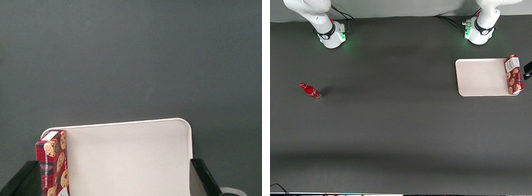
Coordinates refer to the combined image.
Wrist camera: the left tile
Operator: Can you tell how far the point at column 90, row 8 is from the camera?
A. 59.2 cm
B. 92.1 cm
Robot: A
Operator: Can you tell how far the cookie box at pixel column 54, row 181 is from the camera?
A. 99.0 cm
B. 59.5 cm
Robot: B
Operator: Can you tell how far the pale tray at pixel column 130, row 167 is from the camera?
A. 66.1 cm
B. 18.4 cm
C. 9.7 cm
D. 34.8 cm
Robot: A
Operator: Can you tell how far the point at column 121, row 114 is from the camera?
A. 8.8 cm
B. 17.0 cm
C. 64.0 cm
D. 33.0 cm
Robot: C
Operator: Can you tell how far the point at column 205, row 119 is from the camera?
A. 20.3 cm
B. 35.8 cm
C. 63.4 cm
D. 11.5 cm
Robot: C
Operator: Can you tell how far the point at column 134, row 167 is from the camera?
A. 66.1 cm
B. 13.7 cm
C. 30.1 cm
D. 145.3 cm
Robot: A
